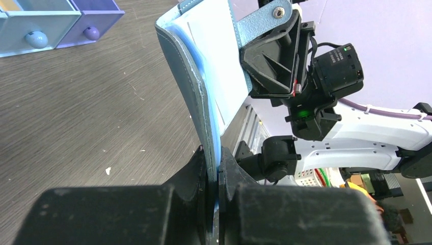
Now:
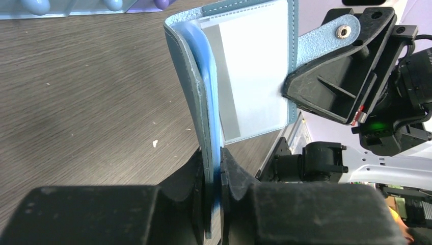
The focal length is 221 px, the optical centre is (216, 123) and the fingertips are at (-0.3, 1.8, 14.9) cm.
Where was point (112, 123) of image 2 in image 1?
[56, 159]
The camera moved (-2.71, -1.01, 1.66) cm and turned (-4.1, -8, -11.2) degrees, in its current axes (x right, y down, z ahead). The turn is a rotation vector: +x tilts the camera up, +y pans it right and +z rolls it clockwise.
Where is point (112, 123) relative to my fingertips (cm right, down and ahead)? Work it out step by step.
In image 1: (56, 159)
Lens distortion: small, but the parallax is too slight for a reliable depth
Depth ≈ 25.1 cm
Right of the camera = (x − centre x) × depth ÷ focal length = (112 − 216) × 25.1 ÷ 221 = -11.8 cm
Down from the camera = (y − centre y) × depth ÷ focal length = (123 − 123) × 25.1 ÷ 221 = 0.0 cm
Offset = (right, down, depth) − fingertips = (-11.8, 0.0, 25.1) − (-0.3, 1.8, 14.9) = (-11.5, -1.8, 10.2) cm
Between the fingers? no
